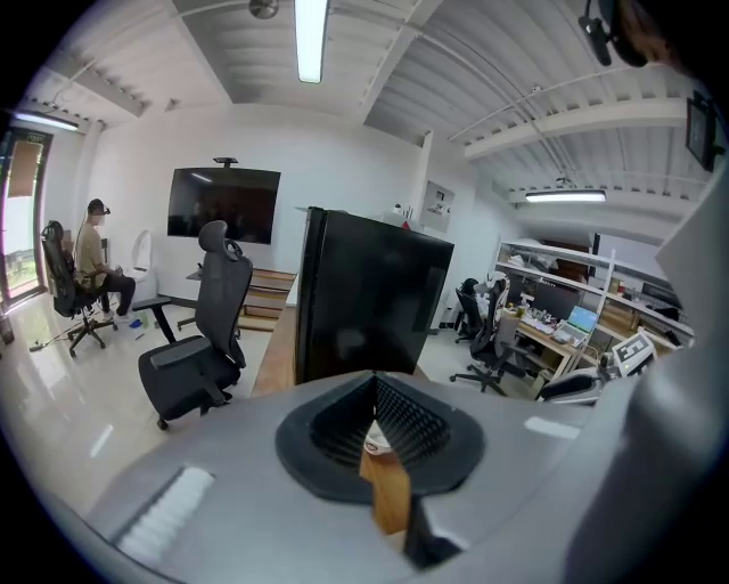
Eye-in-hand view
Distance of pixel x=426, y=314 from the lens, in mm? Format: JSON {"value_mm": 469}
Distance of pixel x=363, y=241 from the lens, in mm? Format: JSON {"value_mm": 353}
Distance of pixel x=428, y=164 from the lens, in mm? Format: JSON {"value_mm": 1847}
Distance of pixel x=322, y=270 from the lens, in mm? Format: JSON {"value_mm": 348}
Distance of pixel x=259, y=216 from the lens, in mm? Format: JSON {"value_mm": 1384}
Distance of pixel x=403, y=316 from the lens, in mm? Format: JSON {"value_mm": 446}
